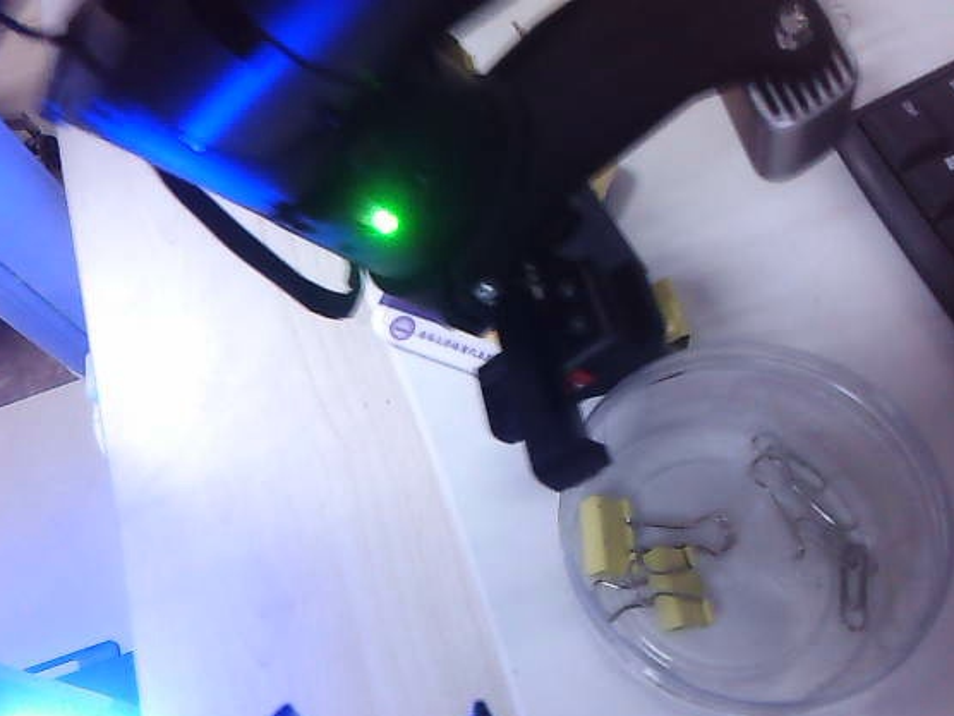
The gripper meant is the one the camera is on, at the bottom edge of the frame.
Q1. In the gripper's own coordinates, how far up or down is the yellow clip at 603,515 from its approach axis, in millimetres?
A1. The gripper should go 86 millimetres down.

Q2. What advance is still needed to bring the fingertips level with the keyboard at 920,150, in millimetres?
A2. The keyboard at 920,150: 235 millimetres.

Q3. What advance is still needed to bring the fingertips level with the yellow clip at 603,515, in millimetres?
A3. The yellow clip at 603,515: 144 millimetres.

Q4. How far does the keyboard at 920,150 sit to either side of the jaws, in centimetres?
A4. For the keyboard at 920,150: 17.1 centimetres right.

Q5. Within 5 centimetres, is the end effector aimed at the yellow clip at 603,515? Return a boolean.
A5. False

